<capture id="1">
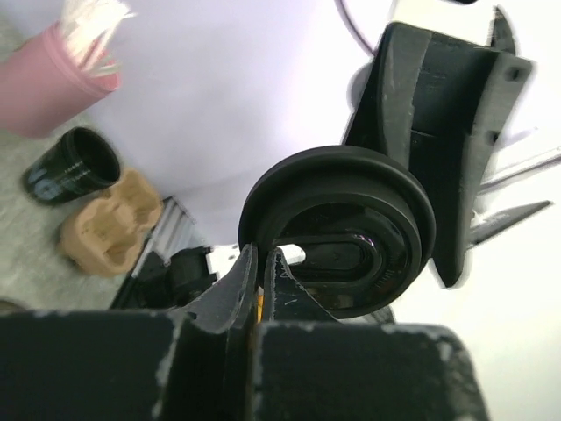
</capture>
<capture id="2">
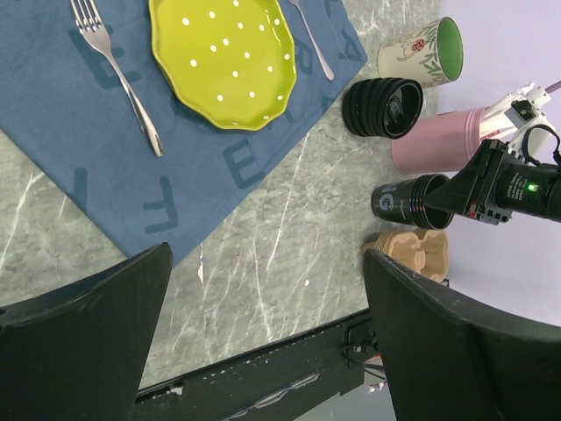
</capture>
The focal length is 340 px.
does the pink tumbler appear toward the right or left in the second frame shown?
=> right
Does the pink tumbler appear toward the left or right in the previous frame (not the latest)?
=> left
